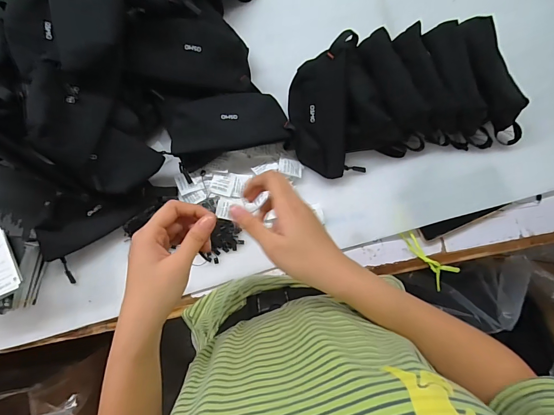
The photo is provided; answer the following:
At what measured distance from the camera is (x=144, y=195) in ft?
1.768

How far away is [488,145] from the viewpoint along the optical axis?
21.54 inches

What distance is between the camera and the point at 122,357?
0.904ft

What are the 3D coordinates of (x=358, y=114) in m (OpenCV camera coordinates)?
(0.127, -0.145, 0.505)

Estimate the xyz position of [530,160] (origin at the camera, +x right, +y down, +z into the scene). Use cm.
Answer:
(43.6, -8.1, 55.4)

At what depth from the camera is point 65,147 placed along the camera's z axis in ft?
1.454

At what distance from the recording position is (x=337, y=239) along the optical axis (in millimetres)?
546

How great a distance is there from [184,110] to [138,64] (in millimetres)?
103

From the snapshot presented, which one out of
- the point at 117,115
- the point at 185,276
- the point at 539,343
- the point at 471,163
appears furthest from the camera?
the point at 539,343

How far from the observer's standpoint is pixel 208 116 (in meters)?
0.517

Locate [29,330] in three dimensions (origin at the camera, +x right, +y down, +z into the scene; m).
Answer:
(-0.410, 0.204, 0.544)

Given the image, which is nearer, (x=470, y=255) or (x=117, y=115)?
(x=117, y=115)

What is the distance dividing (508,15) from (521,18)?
0.88 inches

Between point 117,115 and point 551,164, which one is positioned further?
point 551,164

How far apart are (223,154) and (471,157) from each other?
0.423m

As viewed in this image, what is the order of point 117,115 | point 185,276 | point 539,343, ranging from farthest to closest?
point 539,343 → point 117,115 → point 185,276

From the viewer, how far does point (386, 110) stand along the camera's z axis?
501mm

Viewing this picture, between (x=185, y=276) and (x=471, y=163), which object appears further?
(x=471, y=163)

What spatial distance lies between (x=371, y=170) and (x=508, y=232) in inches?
10.03

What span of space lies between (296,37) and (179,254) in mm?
485

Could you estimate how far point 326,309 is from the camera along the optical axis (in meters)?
0.323

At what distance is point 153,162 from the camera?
514 millimetres

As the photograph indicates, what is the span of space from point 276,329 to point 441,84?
0.427m
